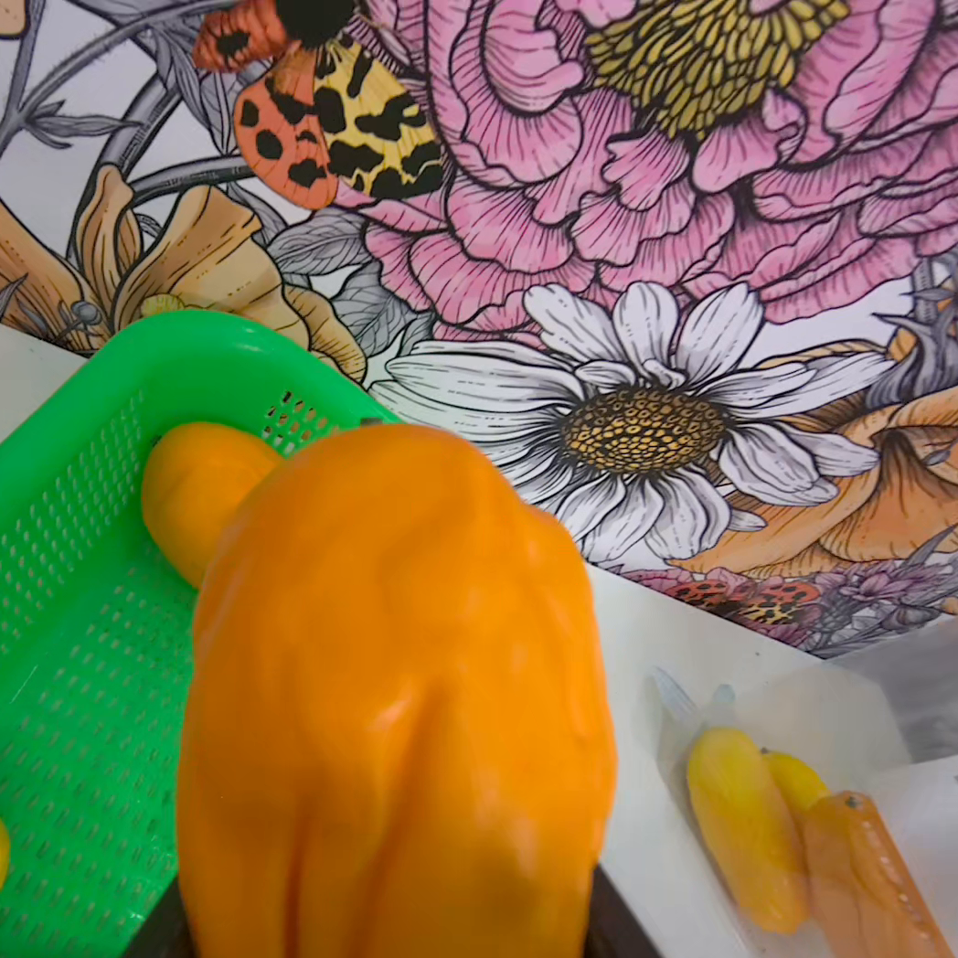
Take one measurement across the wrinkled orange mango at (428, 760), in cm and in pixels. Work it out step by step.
True size ≈ 5.5 cm
Endpoints: (180, 760), (617, 760)
Size in pixels = 617 − 180 = 437 px
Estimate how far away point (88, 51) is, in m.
0.24
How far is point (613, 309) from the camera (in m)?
0.33
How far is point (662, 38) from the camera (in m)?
0.24
